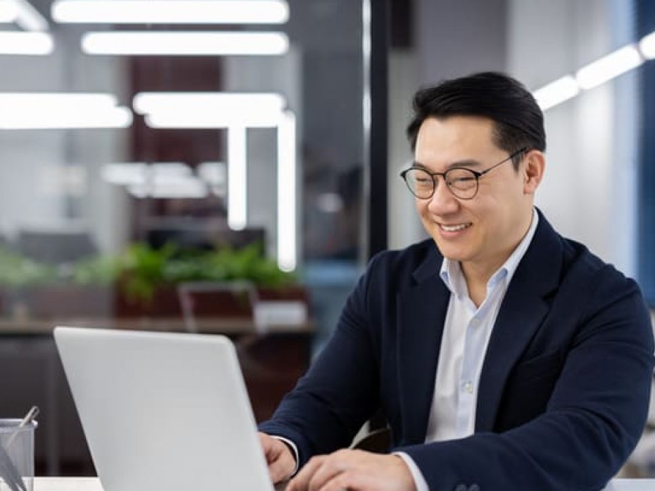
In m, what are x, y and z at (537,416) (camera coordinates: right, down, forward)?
(0.39, 0.31, 1.97)

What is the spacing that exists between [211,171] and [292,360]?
72 centimetres

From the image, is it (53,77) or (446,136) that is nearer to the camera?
(446,136)

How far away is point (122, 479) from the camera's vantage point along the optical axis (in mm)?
1567

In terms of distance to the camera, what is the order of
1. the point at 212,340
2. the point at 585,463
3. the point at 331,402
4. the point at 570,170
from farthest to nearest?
the point at 570,170
the point at 331,402
the point at 585,463
the point at 212,340

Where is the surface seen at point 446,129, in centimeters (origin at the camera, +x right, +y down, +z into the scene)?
(22, -21, 195)

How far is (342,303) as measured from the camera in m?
3.59

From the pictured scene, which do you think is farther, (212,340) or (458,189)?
(458,189)

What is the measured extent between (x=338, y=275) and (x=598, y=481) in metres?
1.96

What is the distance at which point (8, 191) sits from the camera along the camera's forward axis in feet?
12.2

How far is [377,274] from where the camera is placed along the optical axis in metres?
2.19

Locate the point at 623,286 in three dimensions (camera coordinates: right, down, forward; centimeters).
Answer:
(54, 7, 194)

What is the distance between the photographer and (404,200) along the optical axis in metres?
3.24

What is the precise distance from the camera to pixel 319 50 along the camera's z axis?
3596 mm

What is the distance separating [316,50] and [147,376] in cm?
232

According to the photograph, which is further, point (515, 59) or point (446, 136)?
point (515, 59)

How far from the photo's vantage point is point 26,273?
147 inches

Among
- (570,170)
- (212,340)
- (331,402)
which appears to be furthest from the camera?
(570,170)

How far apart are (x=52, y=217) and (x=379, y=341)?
1.92 m

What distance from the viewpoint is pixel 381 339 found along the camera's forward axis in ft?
7.03

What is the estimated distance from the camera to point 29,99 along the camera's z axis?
144 inches

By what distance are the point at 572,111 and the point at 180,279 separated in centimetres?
142

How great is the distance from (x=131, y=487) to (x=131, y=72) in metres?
2.34
